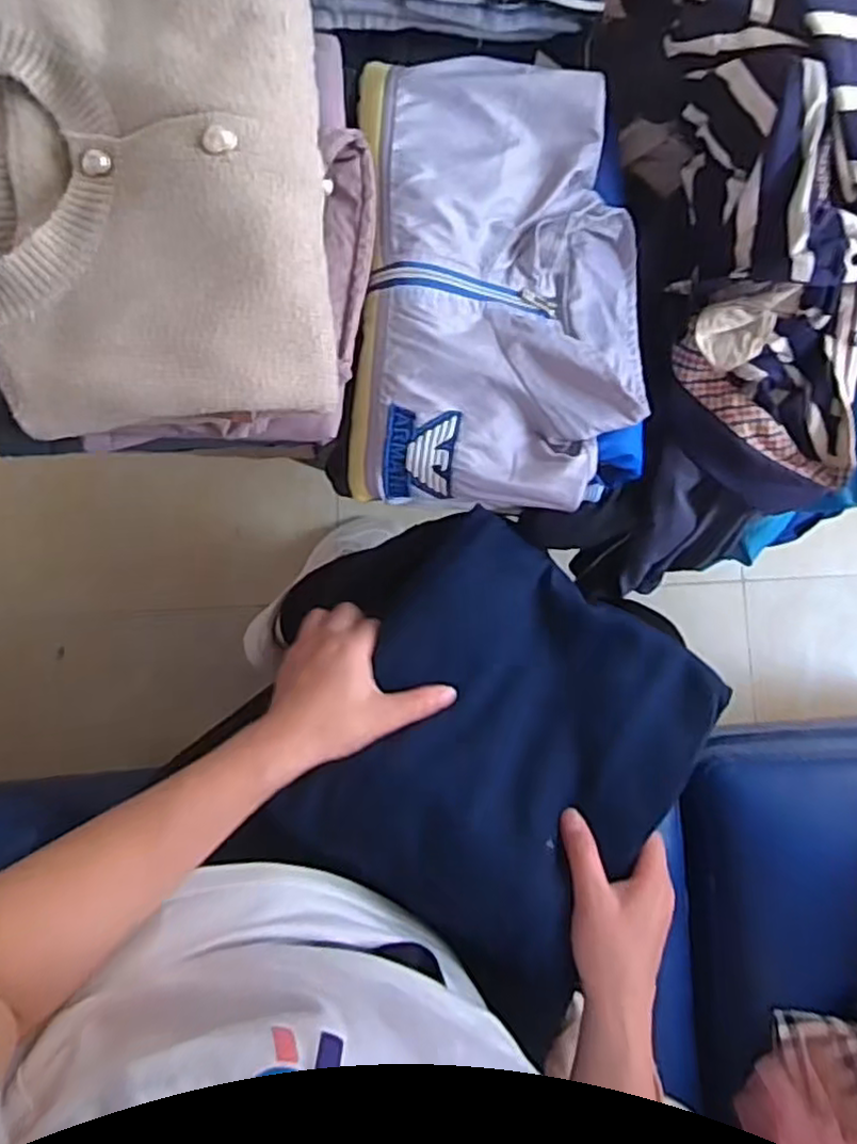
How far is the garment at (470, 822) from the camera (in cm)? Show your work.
Endpoints: (275, 620), (641, 851)
Actual size ≈ 30.1 cm
Size in the image = √((641 - 275)² + (851 - 620)²) = 433 px
Focal length ≈ 720 px
Distance from the camera = focal length · actual size / size in the image = 720 · 30.1 / 433 = 50.1 cm
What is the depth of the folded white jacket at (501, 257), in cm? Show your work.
Endpoints: (504, 60), (493, 508)
Actual size ≈ 31.2 cm
Size in the image = √((504 - 493)² + (508 - 60)²) = 448 px
Distance from the camera = focal length · actual size / size in the image = 720 · 31.2 / 448 = 50.1 cm
